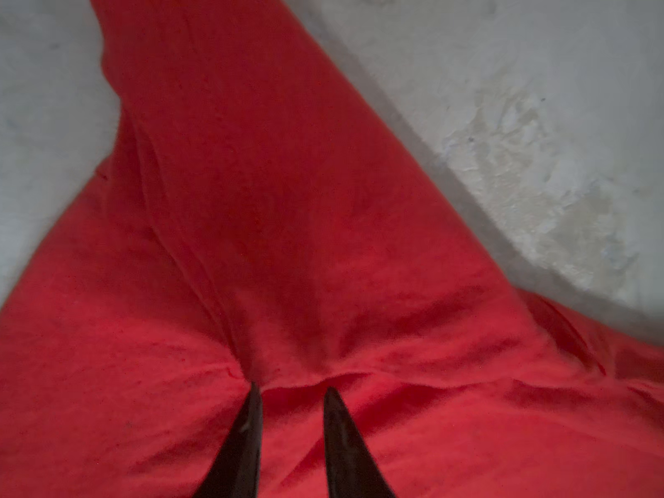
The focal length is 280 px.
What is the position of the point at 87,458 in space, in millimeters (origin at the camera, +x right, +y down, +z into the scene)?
(-91, 73, 94)

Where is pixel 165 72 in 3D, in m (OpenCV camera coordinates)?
(-0.046, -0.046, 0.071)

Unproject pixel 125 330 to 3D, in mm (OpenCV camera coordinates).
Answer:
(-70, 26, 86)

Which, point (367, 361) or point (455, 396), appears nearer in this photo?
point (367, 361)

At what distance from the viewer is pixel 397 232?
100 mm

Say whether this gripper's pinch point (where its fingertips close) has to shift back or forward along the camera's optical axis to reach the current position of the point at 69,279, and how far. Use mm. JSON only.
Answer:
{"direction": "back", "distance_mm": 17}

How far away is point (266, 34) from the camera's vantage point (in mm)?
76

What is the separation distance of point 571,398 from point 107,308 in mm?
216

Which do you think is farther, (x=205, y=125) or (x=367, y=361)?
(x=367, y=361)

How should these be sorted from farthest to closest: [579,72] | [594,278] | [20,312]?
1. [594,278]
2. [579,72]
3. [20,312]

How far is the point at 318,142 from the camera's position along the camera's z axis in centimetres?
8.7

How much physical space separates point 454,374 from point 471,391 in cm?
2.8

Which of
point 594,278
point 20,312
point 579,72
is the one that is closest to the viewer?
point 20,312

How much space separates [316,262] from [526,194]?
0.322 ft

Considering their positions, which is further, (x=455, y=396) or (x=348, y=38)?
(x=455, y=396)

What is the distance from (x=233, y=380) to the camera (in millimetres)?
107

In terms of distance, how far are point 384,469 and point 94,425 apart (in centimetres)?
13.3

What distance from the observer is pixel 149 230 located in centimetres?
8.2

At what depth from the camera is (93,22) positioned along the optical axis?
0.212 ft

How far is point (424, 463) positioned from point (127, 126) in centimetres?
19.4

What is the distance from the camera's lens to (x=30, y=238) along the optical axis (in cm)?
7.3

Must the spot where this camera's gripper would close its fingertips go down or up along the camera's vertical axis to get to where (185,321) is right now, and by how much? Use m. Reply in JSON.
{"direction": "up", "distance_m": 0.025}

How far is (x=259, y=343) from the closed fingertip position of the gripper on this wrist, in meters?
0.02

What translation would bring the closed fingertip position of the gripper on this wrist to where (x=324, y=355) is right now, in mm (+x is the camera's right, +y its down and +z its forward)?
(10, -13, 9)

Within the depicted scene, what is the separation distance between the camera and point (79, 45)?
0.07 m

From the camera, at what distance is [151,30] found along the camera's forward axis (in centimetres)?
6.8

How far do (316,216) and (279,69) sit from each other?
4.2 cm
